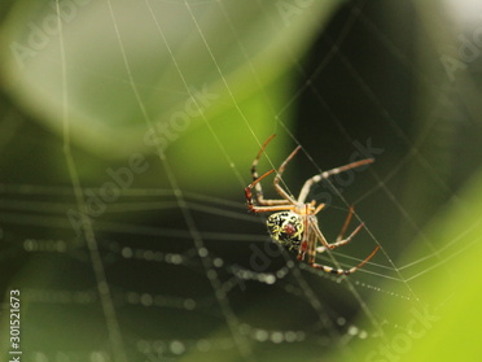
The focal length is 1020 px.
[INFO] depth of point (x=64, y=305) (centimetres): 16.3
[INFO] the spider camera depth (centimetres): 19.8
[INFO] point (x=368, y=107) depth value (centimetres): 16.6
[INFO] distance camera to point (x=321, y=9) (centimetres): 15.7
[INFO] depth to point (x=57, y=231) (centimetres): 16.7
